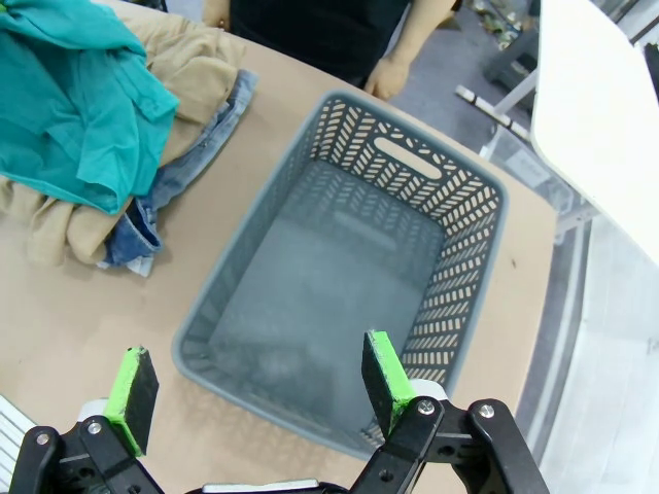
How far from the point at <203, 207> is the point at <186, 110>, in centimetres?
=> 13 centimetres.
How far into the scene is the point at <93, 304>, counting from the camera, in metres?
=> 0.36 metres.
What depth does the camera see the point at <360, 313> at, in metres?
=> 0.42 metres.
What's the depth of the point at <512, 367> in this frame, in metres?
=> 0.44 metres.
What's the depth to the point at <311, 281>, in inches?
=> 16 inches.
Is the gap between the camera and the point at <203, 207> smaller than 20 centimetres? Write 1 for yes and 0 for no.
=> 0
